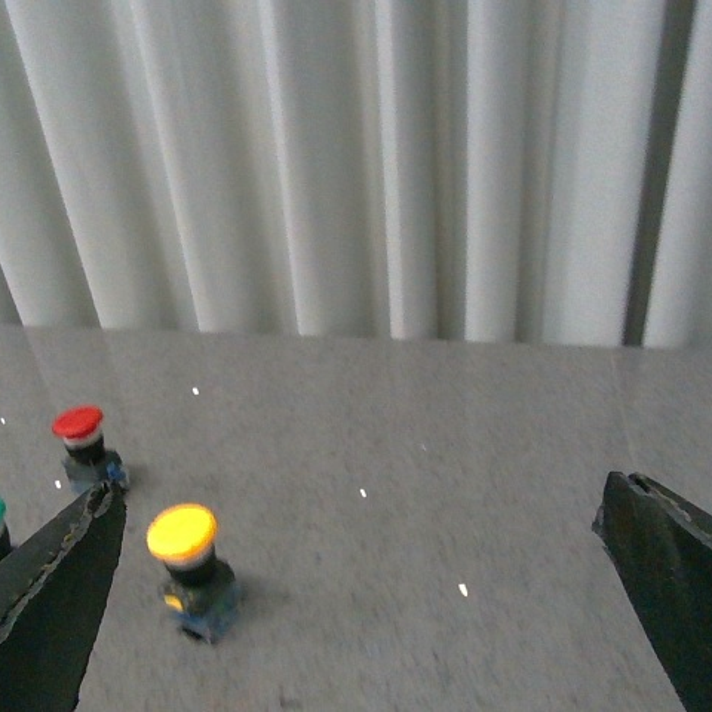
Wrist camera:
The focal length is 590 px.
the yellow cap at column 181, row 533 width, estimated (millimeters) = 34
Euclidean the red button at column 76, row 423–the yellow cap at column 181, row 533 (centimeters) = 16.7
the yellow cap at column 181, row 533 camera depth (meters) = 0.293
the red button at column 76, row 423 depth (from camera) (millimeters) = 420
